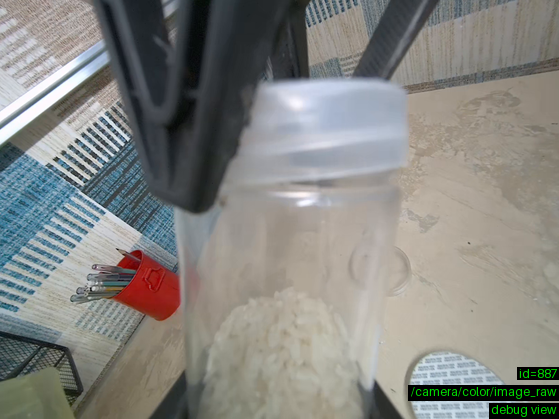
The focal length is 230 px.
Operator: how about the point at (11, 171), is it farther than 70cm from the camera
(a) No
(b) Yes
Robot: a
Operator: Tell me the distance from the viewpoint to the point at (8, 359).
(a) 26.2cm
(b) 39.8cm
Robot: b
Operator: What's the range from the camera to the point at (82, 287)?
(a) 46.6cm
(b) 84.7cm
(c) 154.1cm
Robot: a
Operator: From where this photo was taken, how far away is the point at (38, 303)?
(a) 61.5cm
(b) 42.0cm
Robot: b
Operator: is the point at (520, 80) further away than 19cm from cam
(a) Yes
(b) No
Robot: a
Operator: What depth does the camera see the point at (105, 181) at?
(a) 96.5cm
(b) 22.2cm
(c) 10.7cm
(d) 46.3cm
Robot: d
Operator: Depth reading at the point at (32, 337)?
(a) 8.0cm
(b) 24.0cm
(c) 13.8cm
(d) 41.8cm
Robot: d
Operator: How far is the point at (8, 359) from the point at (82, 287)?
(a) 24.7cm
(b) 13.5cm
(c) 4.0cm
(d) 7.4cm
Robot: b
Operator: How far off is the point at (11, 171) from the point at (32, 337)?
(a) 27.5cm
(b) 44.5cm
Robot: a
